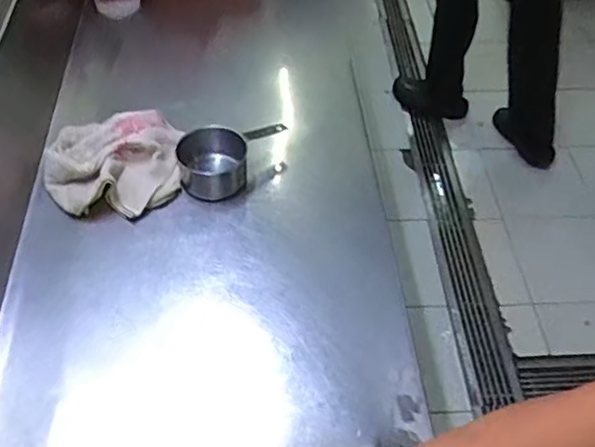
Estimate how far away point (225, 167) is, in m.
0.717
